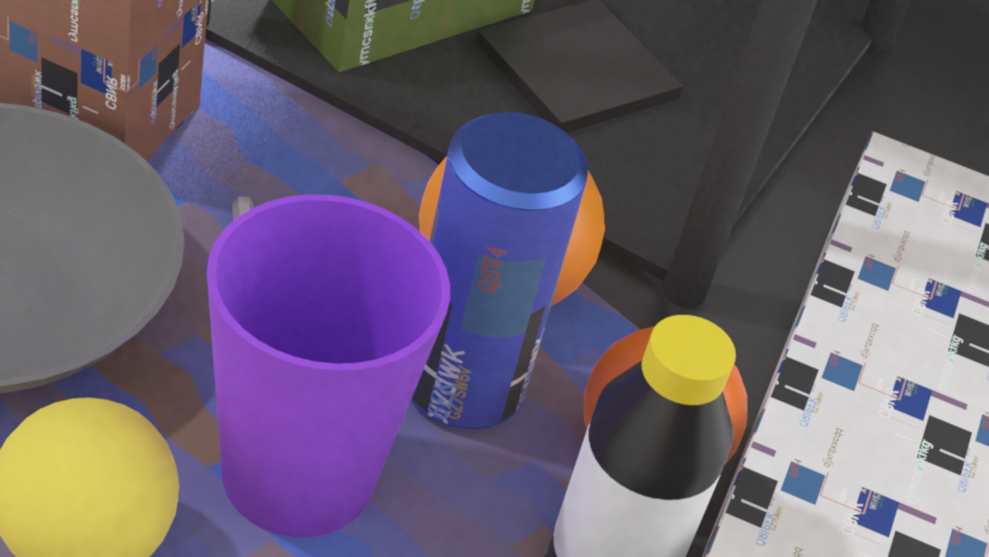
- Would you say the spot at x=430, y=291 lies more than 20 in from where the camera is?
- yes
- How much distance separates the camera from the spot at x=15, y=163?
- 30.7 in
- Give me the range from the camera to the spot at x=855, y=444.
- 27.9 in
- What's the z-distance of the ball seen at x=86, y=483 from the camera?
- 24.4 in
